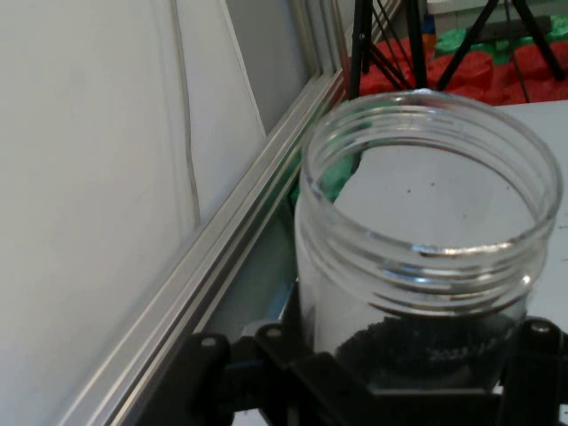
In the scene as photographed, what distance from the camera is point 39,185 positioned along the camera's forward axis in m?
0.52

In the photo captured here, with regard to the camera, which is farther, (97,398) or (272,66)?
(272,66)

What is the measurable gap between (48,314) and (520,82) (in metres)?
0.81

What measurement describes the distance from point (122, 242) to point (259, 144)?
1.148 ft

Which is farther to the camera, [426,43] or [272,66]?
[426,43]

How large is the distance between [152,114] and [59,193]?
175 millimetres

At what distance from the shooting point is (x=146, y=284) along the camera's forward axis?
65.9 cm

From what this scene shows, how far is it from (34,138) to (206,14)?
1.168ft

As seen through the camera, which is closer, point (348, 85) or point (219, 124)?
point (219, 124)

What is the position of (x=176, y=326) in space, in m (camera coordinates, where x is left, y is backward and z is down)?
(0.118, -0.587, 0.124)

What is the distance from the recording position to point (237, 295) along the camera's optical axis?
2.820 feet

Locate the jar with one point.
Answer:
[426, 240]

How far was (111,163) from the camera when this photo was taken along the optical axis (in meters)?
0.61

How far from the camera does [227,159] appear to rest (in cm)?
82.4

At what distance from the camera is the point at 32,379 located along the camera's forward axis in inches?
20.39

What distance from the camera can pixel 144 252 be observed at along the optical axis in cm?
66.0

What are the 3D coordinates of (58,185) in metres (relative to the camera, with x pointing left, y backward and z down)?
(0.227, -0.545, -0.027)

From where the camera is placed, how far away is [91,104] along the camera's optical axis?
23.01 inches
